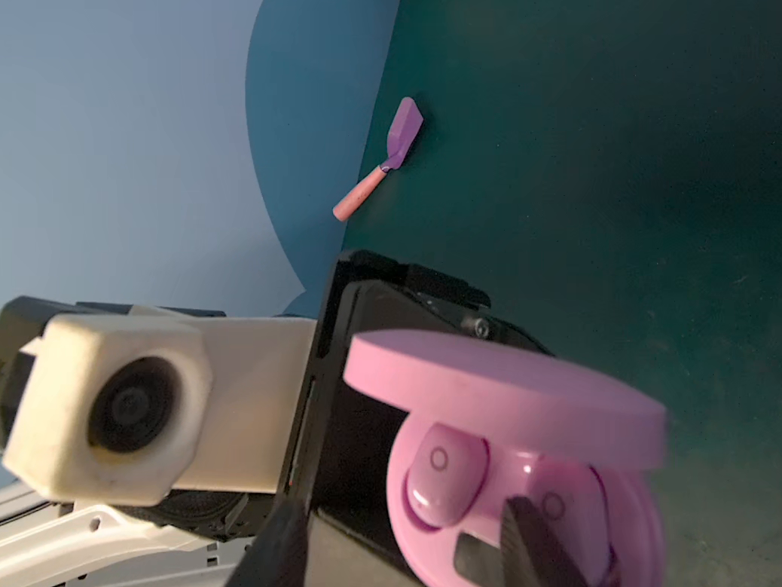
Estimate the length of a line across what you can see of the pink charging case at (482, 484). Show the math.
Real size ≈ 5.2 cm
Edge pixels: (386, 482), (647, 488)
Apparent size = √((647 - 386)² + (488 - 482)²) = 261 px
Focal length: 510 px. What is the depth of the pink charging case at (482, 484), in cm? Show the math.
Distance = focal length · real size / apparent size = 510 · 5.2 / 261 = 10.2 cm
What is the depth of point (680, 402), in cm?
36.7
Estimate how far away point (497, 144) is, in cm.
57.7
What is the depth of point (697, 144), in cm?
40.0
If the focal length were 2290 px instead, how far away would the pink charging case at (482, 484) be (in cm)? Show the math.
Distance = focal length · real size / apparent size = 2290 · 5.2 / 261 = 45.6 cm
